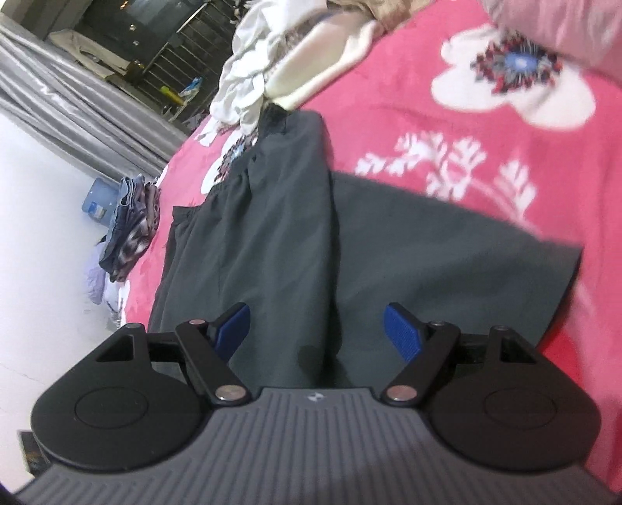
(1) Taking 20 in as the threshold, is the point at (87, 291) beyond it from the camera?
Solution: Yes
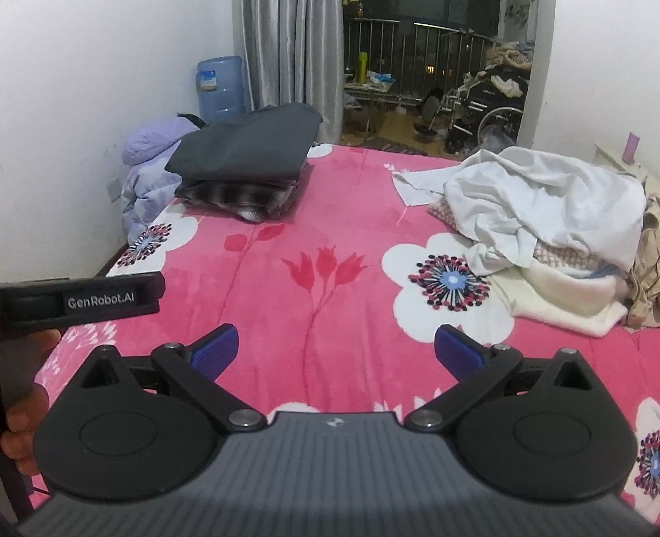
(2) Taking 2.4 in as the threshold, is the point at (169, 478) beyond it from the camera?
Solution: No
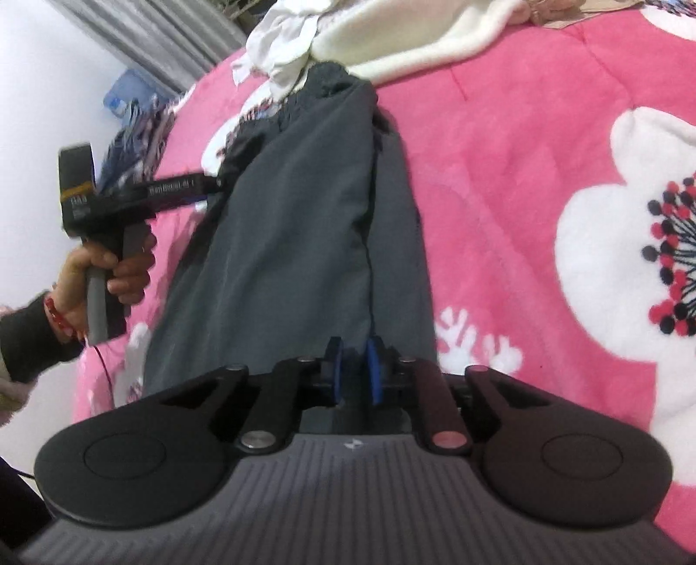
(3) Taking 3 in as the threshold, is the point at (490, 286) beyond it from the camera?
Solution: Yes
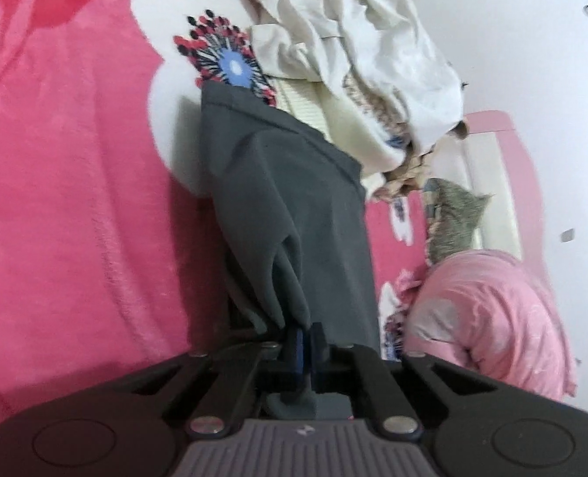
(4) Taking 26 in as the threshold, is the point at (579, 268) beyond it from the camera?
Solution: Yes
